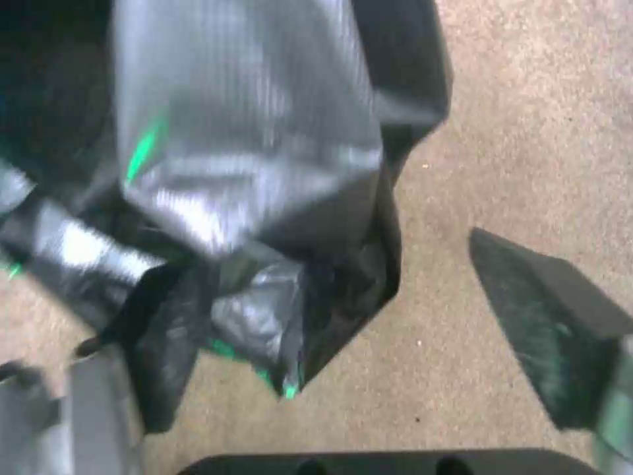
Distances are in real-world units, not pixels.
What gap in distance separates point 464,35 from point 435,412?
384 mm

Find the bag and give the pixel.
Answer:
(250, 165)

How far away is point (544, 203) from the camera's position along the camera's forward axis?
38.3cm

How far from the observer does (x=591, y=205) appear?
372 mm

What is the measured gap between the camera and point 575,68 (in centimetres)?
41.3

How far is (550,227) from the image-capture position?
1.235 ft

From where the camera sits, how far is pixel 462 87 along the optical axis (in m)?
0.43

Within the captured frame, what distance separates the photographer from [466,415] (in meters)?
0.36

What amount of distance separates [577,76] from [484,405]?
0.34m

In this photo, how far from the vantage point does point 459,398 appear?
365 mm

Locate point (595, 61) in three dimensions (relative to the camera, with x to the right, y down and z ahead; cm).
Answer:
(36.2, -17.2, 41.2)

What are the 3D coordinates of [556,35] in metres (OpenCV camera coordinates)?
(0.325, -0.205, 0.428)

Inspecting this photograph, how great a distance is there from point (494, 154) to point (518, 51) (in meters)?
0.12

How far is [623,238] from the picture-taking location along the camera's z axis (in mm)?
359

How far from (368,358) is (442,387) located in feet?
0.29
